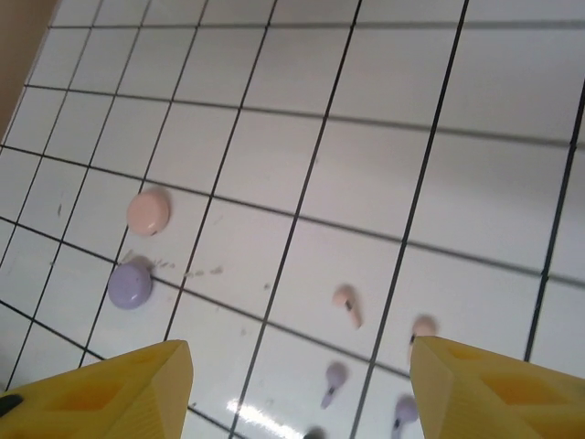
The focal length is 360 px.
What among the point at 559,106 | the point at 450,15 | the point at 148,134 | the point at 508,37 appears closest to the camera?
the point at 559,106

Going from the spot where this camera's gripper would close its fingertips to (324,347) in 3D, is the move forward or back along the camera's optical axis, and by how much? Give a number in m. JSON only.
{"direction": "forward", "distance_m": 0.209}

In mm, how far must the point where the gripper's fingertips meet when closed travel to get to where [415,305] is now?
214

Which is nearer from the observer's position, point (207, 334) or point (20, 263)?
point (207, 334)

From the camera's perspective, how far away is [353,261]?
0.309 metres

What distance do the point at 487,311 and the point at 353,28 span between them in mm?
288

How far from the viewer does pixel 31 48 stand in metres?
0.570

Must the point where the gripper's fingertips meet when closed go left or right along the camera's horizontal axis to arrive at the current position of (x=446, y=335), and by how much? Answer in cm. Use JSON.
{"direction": "right", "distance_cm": 11.4}

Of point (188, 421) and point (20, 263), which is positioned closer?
point (188, 421)

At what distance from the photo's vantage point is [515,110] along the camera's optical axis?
0.938ft

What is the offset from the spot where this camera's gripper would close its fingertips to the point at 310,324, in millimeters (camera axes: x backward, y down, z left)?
(-217, 52, -13)

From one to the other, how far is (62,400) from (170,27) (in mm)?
497

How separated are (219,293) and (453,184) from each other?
232mm

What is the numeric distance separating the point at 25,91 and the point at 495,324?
689mm

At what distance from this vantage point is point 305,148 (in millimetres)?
349

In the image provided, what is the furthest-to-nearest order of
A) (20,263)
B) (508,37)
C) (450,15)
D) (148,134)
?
(20,263)
(148,134)
(450,15)
(508,37)

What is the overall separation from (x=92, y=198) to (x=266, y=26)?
293 millimetres

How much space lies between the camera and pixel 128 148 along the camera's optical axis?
44.0 cm

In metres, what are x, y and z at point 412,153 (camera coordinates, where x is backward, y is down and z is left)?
(-0.309, -0.060, -0.103)

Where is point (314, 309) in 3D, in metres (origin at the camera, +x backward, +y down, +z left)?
(-0.312, 0.074, -0.020)

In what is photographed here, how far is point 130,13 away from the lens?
0.496 m

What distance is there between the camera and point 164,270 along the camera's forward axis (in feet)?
1.246

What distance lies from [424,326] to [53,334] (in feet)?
1.354

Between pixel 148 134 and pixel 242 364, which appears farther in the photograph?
pixel 148 134

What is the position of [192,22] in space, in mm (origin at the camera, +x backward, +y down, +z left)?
(-445, -250, 124)

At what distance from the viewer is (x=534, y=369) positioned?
70 millimetres

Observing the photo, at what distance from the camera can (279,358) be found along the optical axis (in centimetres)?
31.4
